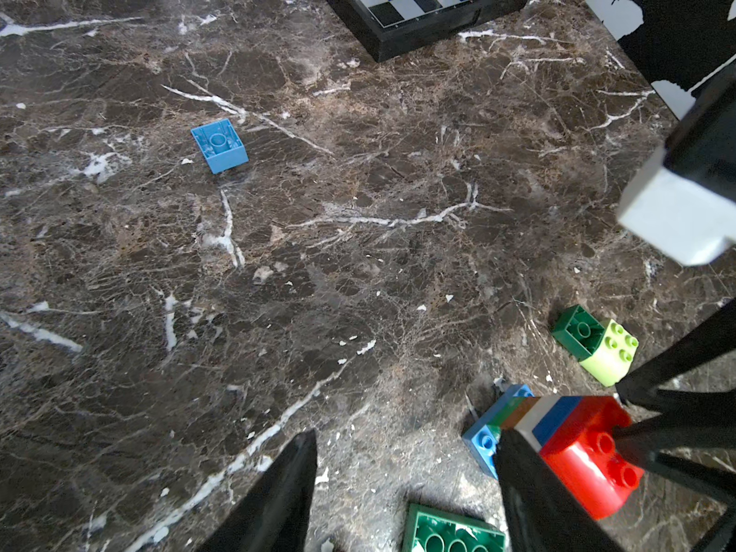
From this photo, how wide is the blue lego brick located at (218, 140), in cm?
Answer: 3 cm
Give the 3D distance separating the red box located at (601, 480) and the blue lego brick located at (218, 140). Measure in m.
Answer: 0.35 m
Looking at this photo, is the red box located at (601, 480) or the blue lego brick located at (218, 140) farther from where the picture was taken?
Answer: the blue lego brick
